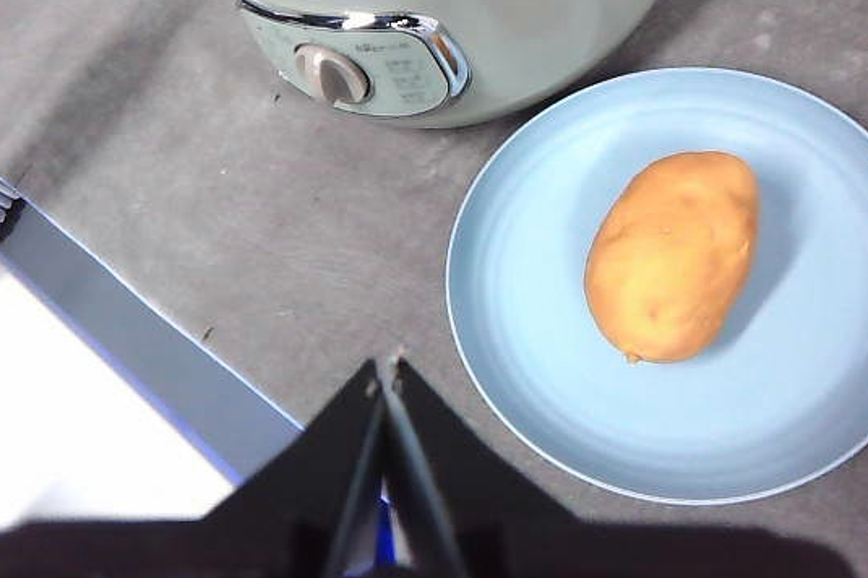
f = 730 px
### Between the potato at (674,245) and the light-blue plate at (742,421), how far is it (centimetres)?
8.4 cm.

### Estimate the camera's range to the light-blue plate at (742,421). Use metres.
0.306 m.

